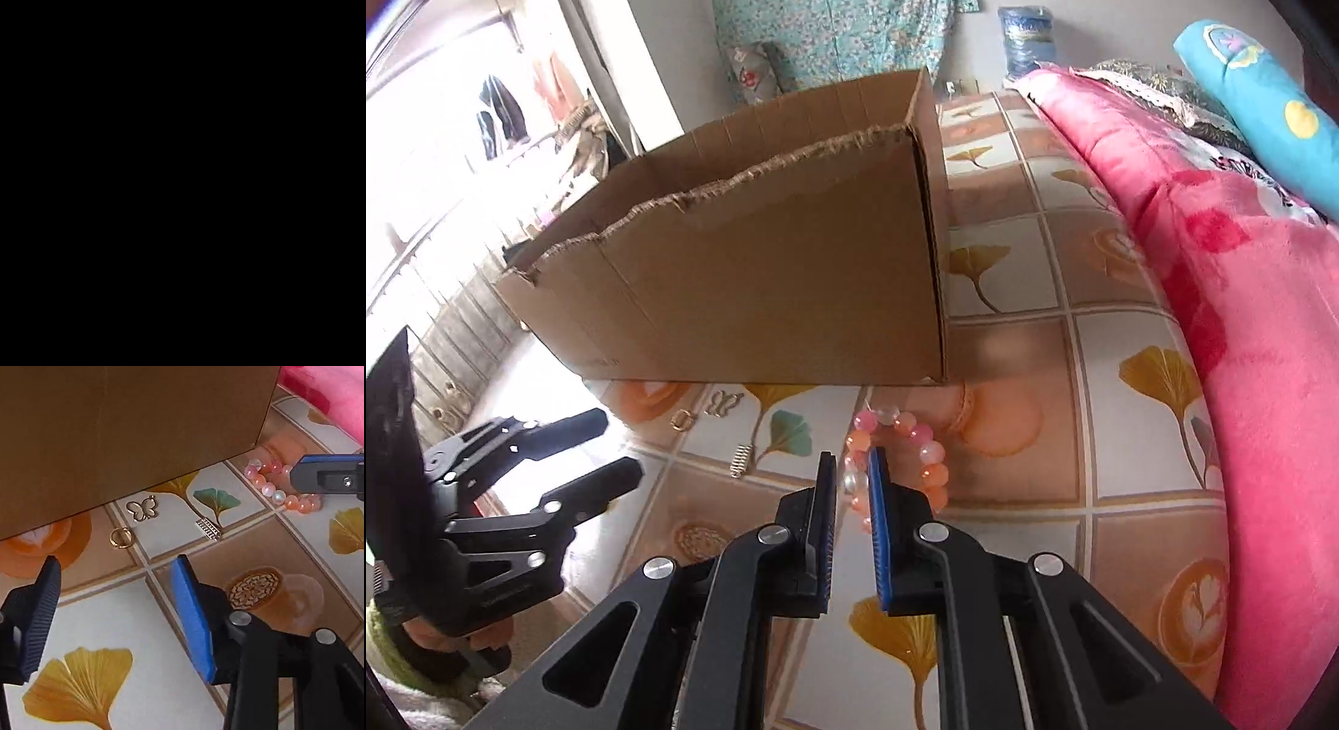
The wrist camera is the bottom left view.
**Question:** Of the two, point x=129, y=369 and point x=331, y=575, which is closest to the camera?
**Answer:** Point x=129, y=369.

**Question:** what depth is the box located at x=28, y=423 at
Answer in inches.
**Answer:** 4.0 in.

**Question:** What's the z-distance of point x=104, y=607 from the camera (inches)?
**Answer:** 5.5 in.

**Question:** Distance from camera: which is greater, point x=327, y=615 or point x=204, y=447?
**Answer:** Point x=204, y=447.

